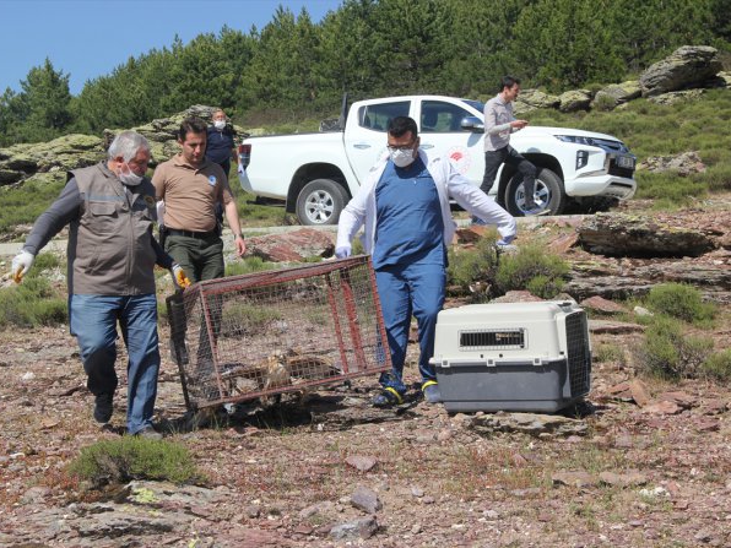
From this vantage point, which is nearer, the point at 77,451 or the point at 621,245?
the point at 77,451

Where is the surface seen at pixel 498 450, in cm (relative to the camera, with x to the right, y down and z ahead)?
(73, 97, 602)

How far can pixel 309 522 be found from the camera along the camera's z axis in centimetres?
489

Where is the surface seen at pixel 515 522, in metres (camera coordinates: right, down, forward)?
(0.66, 1.09, 4.82)

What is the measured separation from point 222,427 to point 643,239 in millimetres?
6695

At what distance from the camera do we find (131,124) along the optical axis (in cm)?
5814

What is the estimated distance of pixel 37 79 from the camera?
64810 millimetres

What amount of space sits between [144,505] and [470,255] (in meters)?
7.11

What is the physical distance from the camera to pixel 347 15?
58526 mm

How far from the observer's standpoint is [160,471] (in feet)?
17.6

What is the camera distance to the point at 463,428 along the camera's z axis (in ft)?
21.3

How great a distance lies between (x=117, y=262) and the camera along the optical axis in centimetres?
623

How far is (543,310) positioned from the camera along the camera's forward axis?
6.45m

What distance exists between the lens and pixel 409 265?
286 inches

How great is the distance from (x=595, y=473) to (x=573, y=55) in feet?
139

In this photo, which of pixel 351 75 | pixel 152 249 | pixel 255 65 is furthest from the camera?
pixel 255 65

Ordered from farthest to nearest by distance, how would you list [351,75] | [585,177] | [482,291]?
[351,75] → [585,177] → [482,291]

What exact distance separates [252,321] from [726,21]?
47629mm

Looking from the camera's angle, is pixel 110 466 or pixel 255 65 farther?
pixel 255 65

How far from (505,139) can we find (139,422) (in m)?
7.42

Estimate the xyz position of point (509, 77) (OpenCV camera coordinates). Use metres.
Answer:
(1.62, -2.21, 12.39)

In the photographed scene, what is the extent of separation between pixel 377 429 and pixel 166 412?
150 centimetres
